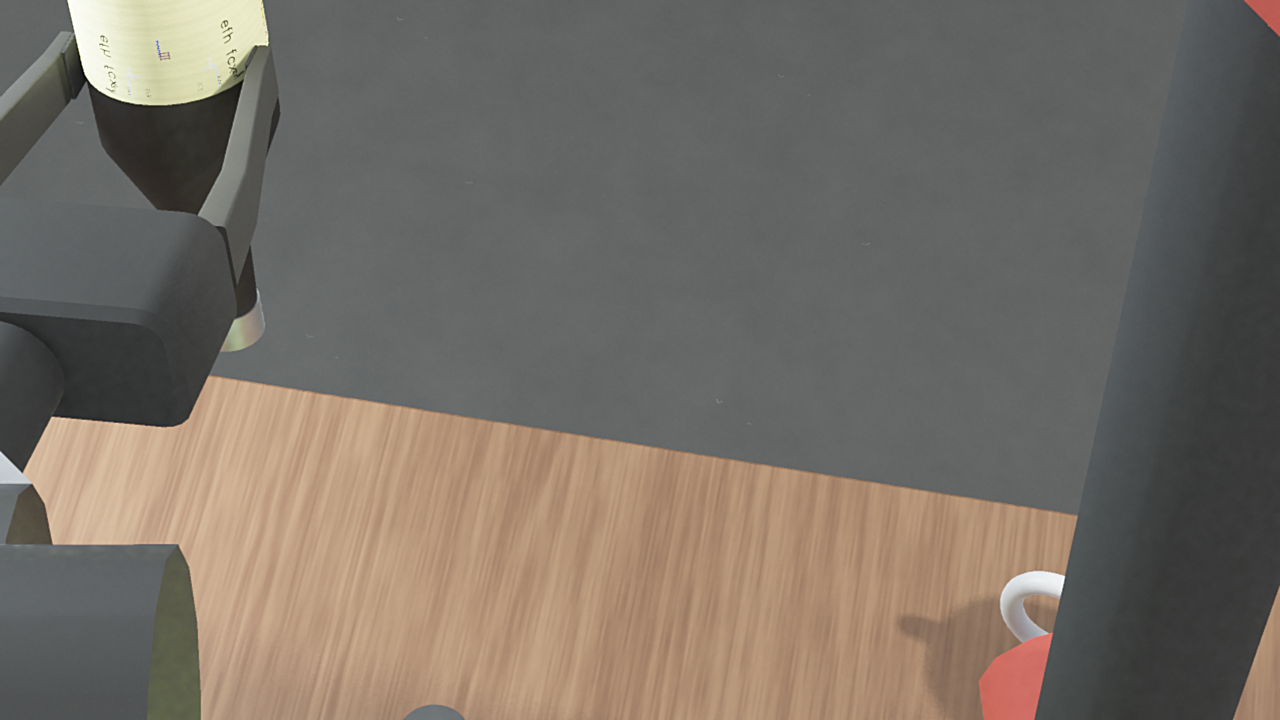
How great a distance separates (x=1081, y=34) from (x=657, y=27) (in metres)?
0.339

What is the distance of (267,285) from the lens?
2.143 m

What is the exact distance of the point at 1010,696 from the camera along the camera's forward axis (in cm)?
111.4

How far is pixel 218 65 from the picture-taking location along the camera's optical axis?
1.142 m

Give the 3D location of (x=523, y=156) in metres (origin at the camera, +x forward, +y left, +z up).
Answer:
(2.212, 0.090, 0.157)

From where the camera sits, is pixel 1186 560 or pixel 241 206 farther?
pixel 241 206

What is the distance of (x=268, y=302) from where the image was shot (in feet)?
7.003

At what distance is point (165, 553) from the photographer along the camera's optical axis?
29.80 inches

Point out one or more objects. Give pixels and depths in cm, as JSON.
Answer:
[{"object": "bottle", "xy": [173, 103], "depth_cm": 114.5}]

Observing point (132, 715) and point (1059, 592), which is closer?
point (132, 715)

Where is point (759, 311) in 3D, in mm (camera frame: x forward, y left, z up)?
(2139, -89, 36)

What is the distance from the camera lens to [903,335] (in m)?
2.129

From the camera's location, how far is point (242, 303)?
4.098 ft

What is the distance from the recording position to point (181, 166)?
1.166m

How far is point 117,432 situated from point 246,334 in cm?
12.1

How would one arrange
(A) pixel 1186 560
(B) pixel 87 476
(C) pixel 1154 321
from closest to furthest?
(C) pixel 1154 321
(A) pixel 1186 560
(B) pixel 87 476

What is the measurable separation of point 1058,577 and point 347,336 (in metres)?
0.987

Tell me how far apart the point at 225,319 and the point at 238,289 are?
0.185 meters
